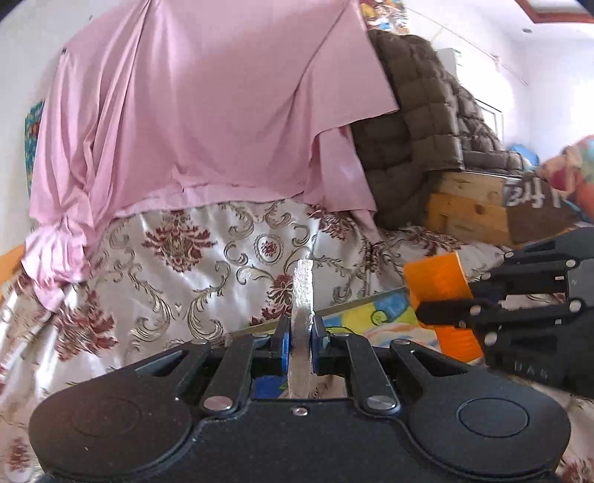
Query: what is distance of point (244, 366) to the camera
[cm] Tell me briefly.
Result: Estimated at 7.6 cm.
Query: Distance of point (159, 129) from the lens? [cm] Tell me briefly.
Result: Roughly 74.3 cm.
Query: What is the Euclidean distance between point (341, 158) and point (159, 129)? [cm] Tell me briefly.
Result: Somewhere around 58.4 cm.
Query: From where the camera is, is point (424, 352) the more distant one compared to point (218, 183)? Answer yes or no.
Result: no
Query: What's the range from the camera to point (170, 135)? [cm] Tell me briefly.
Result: 75.8 cm.
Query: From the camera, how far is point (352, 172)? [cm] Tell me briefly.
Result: Depth: 73.0 cm.
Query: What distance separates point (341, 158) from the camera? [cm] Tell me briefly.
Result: 72.7 cm or so.
